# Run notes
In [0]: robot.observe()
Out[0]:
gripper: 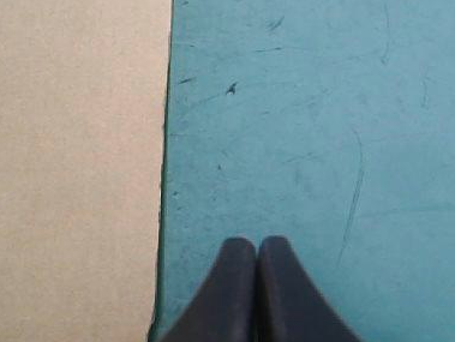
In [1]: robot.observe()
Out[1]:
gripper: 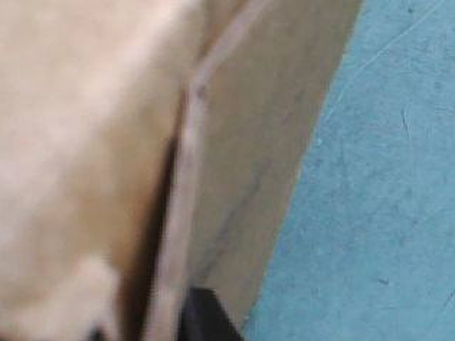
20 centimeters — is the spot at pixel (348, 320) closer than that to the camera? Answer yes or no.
No.
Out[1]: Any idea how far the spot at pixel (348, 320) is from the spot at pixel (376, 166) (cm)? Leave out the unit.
6.1
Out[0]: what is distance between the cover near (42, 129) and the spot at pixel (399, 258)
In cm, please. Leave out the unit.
14.5
